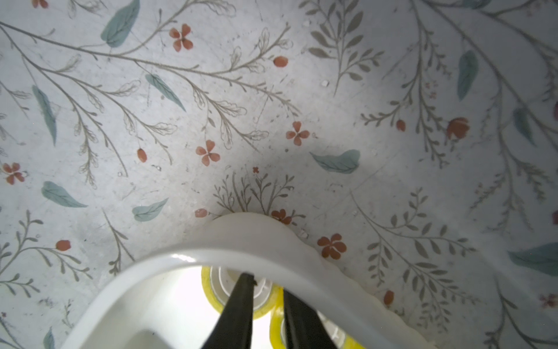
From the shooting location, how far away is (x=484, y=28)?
0.338ft

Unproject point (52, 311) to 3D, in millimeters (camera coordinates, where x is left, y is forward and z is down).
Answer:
(158, 142, 96)

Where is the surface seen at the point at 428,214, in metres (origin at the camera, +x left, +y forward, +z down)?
(-0.095, 0.117, 0.025)

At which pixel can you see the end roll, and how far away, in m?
[211, 290], 0.124 m

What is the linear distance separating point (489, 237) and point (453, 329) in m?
0.059

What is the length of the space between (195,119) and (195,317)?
0.403 feet

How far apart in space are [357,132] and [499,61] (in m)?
0.080

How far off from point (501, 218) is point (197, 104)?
0.626 ft

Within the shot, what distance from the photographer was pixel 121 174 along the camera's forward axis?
0.125 meters

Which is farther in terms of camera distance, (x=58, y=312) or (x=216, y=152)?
(x=58, y=312)

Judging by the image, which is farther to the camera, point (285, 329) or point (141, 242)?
point (141, 242)

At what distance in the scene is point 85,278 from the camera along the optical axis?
0.136 meters

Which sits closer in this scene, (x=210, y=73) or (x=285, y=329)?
(x=285, y=329)

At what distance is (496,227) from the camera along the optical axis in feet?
0.379

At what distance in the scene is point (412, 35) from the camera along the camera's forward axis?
0.106 m

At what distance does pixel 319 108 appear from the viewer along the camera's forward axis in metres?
0.113

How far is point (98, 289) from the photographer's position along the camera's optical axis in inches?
5.37

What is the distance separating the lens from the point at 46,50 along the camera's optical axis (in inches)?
4.66
